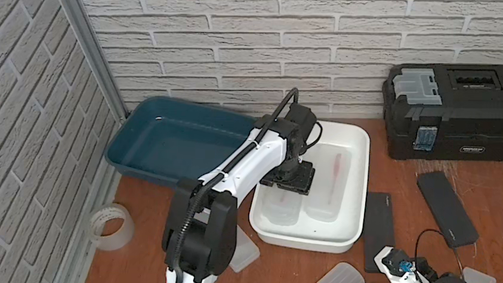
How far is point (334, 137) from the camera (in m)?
1.109
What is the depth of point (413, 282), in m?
0.626
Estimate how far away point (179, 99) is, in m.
1.219
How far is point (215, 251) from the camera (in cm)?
59.8
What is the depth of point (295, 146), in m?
0.788
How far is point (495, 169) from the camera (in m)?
1.126
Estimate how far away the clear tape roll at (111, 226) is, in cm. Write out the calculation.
Physical size ≈ 10.6 cm
Edges: (111, 203), (111, 250)
Size in pixels = 250 − 203 = 47 px
Focal length ≈ 430 px
Distance from the camera = focal length × physical size ÷ size in pixels = 430 × 10.6 ÷ 47 = 97.0 cm
